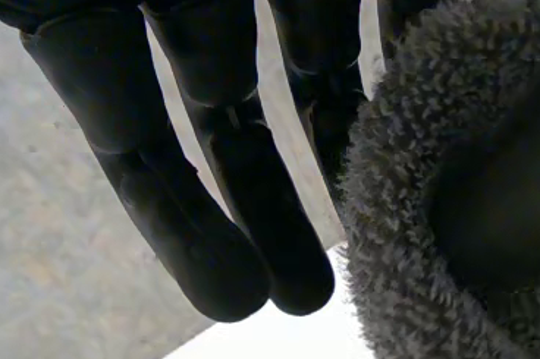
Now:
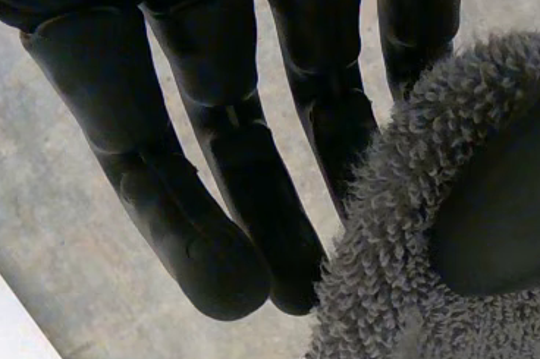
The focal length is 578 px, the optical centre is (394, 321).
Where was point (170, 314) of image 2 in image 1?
out of view
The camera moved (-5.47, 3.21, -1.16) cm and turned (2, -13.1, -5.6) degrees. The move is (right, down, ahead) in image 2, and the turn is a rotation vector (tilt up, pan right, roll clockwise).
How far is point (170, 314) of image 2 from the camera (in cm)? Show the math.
Match in image 1: out of view, so can't triangulate
Depth by eye ≈ 67.9 cm
